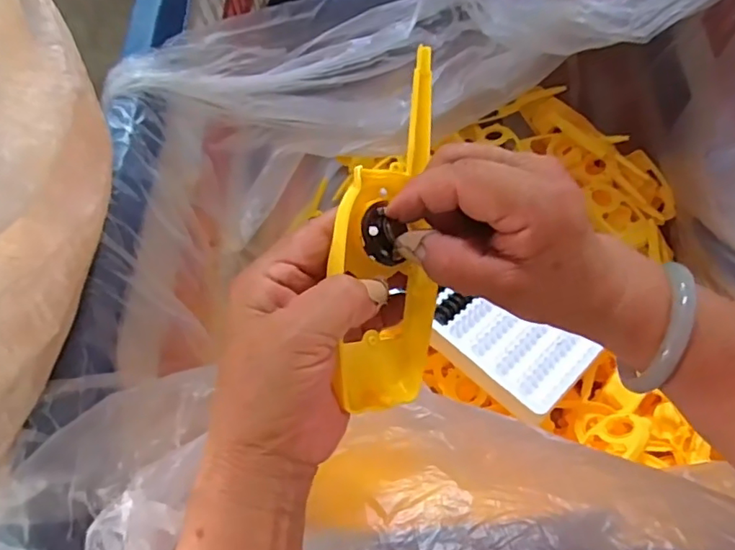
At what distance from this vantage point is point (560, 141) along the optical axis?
31.18 inches

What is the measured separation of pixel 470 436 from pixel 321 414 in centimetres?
12.2

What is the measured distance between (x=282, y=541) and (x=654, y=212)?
67.6 centimetres

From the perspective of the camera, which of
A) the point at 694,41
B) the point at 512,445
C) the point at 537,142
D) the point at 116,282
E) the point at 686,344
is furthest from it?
the point at 537,142

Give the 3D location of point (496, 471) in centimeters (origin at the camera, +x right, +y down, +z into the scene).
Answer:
(7.0, 10.6, 29.1)

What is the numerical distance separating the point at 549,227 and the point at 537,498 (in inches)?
5.79

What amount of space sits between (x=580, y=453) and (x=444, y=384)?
1.115 feet

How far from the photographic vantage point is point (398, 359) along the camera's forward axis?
10.98 inches

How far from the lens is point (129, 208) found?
384 mm

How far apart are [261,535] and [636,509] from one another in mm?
189

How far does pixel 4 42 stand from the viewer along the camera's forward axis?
21.2 centimetres

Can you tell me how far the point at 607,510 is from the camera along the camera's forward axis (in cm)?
27.0

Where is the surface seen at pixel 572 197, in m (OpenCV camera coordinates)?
(0.082, -0.031, 0.216)

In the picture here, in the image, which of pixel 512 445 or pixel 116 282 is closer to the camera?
pixel 512 445

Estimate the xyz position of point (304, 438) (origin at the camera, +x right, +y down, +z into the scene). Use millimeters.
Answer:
(-25, 66, 221)

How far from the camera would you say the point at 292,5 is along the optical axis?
50.9 cm

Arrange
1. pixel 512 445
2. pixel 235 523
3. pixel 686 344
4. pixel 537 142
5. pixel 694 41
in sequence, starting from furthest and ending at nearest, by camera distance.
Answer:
1. pixel 537 142
2. pixel 694 41
3. pixel 512 445
4. pixel 686 344
5. pixel 235 523

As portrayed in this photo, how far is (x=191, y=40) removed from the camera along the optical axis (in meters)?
0.44

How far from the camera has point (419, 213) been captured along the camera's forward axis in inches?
9.43

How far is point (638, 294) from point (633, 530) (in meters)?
0.12

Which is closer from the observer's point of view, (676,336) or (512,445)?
(676,336)

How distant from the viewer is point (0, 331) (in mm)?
262

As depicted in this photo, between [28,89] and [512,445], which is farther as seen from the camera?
[512,445]
